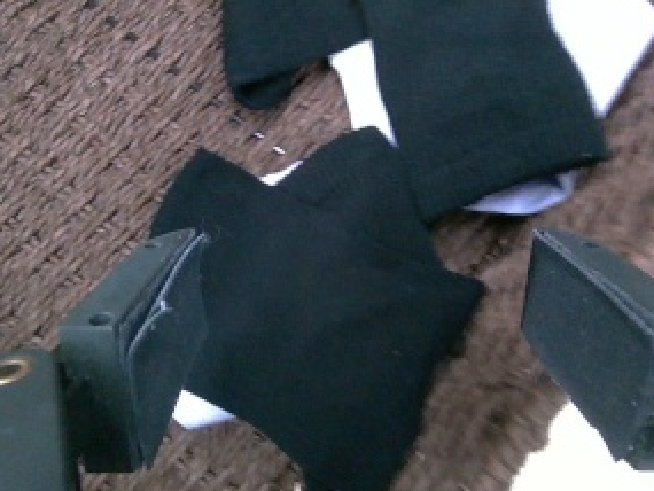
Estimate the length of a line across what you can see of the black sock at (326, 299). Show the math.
True size: about 11.9 cm
Edges: (183, 172), (427, 389)
Size in the image = sqrt((427 - 183)^2 + (389 - 172)^2) = 327 px
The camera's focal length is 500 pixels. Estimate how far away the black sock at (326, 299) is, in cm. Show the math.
Distance from the camera = focal length * true size / size in the image = 500 * 11.9 / 327 = 18.2 cm
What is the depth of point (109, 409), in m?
0.07
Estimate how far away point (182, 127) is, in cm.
22.1
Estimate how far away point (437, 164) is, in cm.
19.4
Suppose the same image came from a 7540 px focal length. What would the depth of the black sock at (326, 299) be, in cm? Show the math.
Distance from the camera = focal length * true size / size in the image = 7540 * 11.9 / 327 = 274.4 cm
